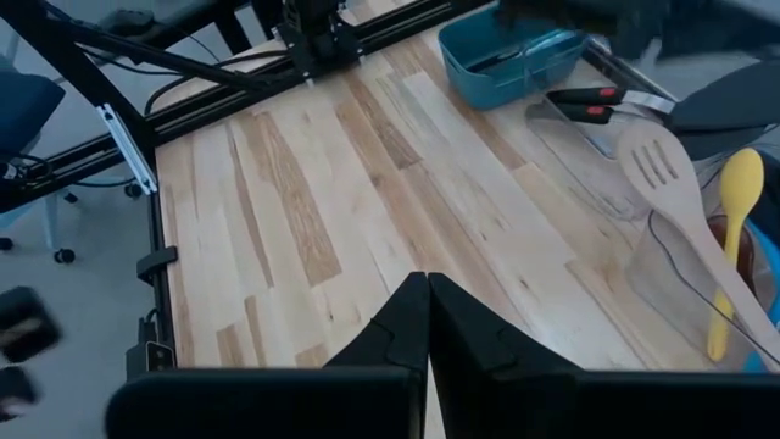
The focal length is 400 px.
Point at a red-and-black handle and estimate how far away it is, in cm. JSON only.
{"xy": [602, 95], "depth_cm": 51.0}
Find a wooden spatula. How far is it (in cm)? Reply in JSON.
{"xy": [656, 165], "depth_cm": 37.2}
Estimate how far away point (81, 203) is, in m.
1.940
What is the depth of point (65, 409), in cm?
138.1
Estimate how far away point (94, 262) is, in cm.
171.5
